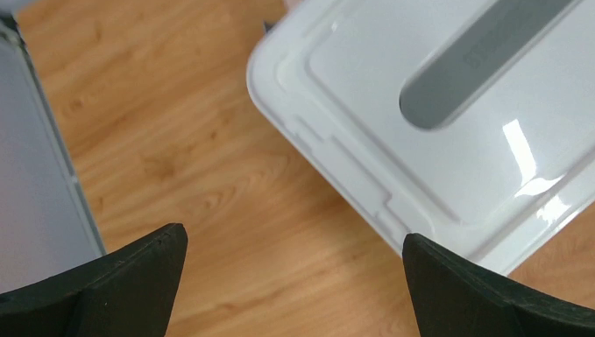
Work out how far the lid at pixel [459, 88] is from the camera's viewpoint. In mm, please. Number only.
242
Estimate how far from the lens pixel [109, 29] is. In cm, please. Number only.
46.2
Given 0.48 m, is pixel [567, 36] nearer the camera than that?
yep
